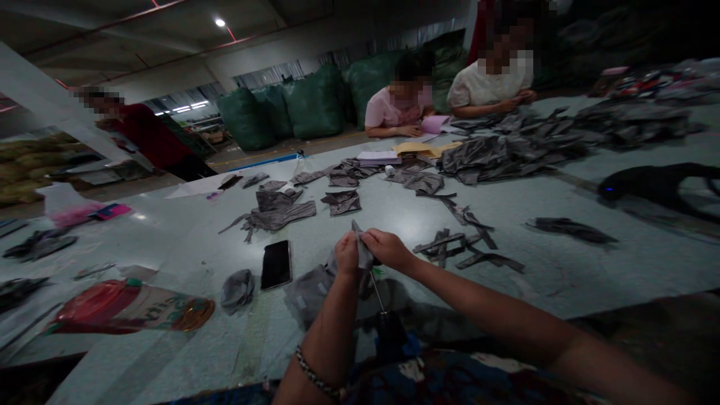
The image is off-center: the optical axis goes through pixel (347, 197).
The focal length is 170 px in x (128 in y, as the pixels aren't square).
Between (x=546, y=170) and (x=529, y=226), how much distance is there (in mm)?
350

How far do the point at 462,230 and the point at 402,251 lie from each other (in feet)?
0.863

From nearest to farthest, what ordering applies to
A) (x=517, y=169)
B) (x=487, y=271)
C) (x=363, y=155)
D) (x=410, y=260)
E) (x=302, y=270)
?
1. (x=410, y=260)
2. (x=487, y=271)
3. (x=302, y=270)
4. (x=517, y=169)
5. (x=363, y=155)

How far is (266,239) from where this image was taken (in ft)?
1.863

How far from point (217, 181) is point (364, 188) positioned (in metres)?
1.058

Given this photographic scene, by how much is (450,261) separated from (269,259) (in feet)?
1.503

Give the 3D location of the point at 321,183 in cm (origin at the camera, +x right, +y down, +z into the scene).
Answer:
(-12.5, -8.8, 82.7)

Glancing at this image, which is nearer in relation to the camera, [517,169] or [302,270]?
[302,270]

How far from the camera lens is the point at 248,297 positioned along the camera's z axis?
39.7cm

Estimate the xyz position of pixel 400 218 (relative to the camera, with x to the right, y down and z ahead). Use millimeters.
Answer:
(161, 85, 532)

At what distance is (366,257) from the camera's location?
300mm

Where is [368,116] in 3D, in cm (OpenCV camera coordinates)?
(14.1, -71.9, 115.4)

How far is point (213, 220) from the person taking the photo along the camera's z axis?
726mm

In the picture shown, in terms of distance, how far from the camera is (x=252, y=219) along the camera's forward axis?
601mm

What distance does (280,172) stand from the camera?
1051 mm

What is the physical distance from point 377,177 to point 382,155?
0.572 feet

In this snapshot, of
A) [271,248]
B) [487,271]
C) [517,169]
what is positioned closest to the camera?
[487,271]

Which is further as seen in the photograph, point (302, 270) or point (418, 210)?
point (418, 210)

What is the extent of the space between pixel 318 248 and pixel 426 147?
0.733 m

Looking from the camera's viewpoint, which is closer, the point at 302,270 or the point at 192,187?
the point at 302,270

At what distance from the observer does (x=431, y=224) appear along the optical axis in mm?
484

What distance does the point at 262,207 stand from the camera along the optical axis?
0.662 meters

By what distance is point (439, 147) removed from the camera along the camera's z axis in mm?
784
